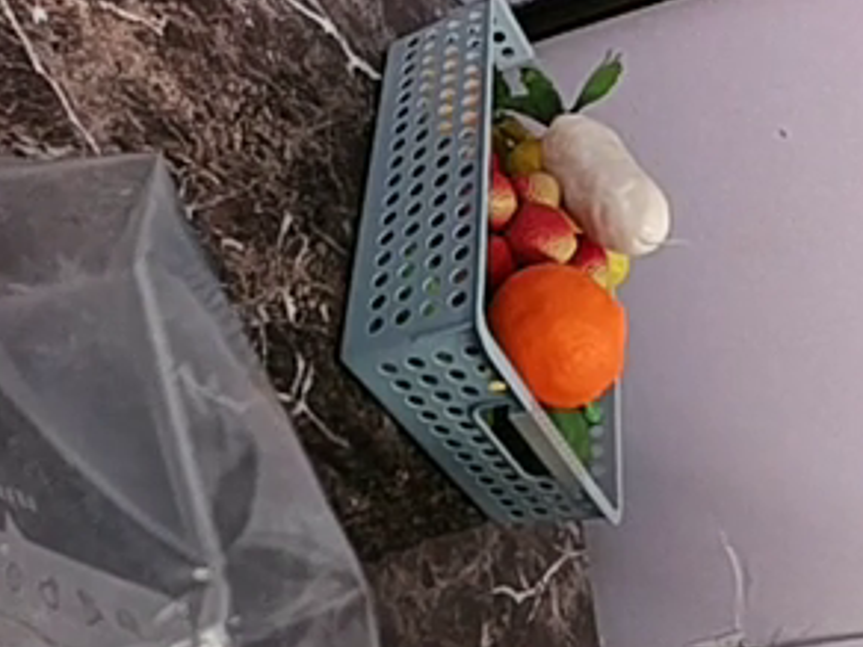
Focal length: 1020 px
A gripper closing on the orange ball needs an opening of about 61 millimeters.
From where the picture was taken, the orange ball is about 482 millimeters away.
